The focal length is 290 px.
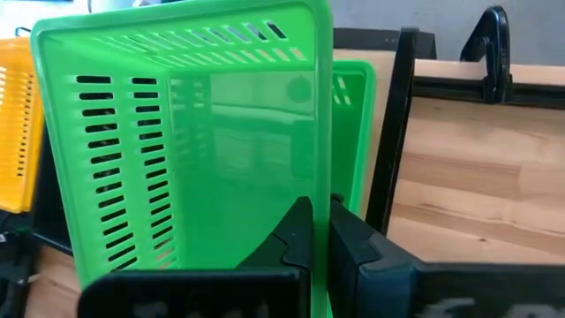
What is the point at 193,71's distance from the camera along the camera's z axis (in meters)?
0.170

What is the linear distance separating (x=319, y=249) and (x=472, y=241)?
11.74 inches

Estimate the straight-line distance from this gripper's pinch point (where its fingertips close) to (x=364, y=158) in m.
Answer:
0.051

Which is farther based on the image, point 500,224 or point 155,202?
point 500,224

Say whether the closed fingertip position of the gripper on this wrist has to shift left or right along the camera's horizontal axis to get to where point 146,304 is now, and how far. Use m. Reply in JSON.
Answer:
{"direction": "left", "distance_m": 0.028}

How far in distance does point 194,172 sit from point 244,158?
0.037m

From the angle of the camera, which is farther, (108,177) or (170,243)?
(170,243)

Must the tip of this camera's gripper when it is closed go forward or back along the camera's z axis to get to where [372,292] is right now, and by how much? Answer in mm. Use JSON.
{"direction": "back", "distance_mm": 54}

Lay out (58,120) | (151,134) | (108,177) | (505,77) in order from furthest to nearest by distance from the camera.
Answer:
(505,77), (151,134), (108,177), (58,120)

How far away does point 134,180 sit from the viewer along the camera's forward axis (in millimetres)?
163

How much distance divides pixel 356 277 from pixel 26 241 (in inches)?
28.52

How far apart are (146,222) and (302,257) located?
140mm

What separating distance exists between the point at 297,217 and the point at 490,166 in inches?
12.14

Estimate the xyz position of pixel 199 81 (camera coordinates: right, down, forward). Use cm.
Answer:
(-5.2, -4.7, 17.0)

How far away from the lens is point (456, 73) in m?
0.314

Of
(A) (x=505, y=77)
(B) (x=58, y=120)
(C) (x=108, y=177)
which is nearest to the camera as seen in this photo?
(B) (x=58, y=120)

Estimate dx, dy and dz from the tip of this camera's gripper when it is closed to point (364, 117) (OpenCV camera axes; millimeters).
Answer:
(29, -41, 38)

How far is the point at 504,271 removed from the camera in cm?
3.5

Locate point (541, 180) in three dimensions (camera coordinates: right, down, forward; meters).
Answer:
(0.259, 0.020, 0.289)

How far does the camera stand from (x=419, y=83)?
0.327 m

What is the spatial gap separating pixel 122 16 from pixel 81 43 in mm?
40

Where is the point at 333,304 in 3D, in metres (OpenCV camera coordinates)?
(0.013, 0.041, 0.082)

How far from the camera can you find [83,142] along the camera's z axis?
137 mm

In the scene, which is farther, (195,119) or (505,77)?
(505,77)

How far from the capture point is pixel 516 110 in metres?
0.298

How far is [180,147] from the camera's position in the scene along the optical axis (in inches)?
7.18

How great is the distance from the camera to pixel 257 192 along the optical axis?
17.2 centimetres
